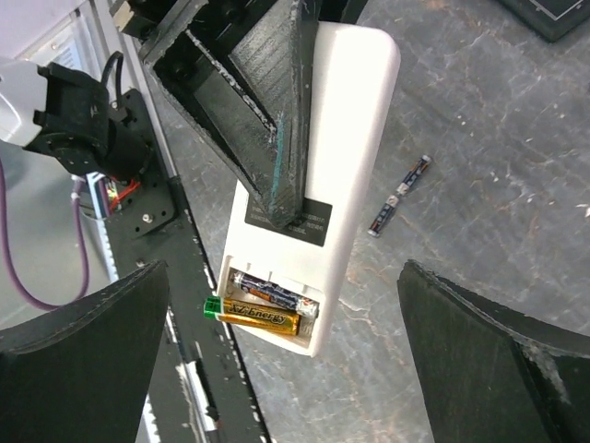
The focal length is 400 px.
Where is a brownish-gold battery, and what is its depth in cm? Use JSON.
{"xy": [277, 320], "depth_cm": 17.1}
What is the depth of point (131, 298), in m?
0.113
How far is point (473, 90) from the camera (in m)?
0.368
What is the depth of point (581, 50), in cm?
34.1
